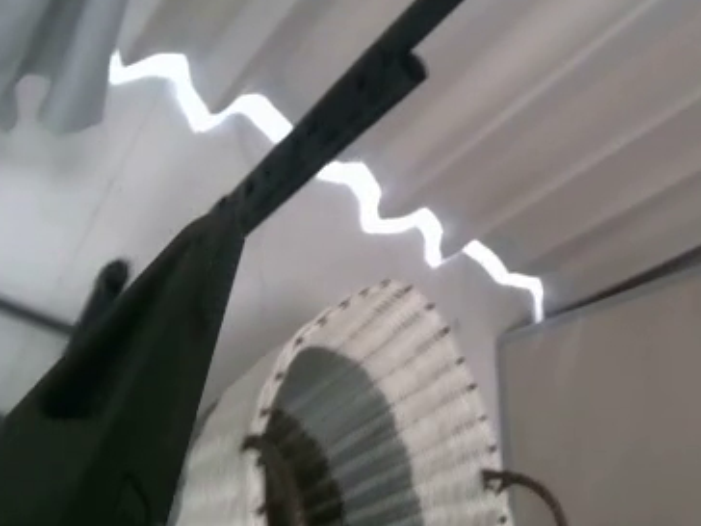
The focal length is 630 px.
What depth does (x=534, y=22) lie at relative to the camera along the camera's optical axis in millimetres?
1005

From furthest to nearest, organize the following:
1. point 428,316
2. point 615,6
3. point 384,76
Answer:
point 615,6
point 428,316
point 384,76

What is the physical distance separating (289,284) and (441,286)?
414mm

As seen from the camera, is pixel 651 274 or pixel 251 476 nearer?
pixel 251 476

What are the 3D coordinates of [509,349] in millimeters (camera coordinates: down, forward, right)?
(208, 1468, 384)

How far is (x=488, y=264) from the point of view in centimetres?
156.5

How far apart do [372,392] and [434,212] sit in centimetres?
67.3

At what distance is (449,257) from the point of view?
148.0 centimetres

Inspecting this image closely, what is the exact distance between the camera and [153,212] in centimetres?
107.4

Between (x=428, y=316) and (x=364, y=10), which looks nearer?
(x=428, y=316)

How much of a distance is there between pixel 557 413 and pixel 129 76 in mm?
1063

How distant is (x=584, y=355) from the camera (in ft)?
4.27

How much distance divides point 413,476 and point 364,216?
0.70 meters

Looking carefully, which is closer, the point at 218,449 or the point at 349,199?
the point at 218,449

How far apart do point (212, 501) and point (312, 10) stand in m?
0.79

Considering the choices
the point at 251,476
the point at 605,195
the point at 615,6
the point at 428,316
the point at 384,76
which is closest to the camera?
the point at 384,76

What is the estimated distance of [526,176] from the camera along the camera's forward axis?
126.1 cm

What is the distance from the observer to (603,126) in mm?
1123

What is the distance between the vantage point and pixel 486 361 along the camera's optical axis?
4.723ft

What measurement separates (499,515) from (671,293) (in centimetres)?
76.2

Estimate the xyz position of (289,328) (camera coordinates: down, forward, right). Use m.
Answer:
(0.117, 1.148, -0.104)

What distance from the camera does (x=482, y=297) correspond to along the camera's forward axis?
1.51 meters

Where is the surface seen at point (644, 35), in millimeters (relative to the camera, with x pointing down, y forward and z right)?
(-376, 959, 485)
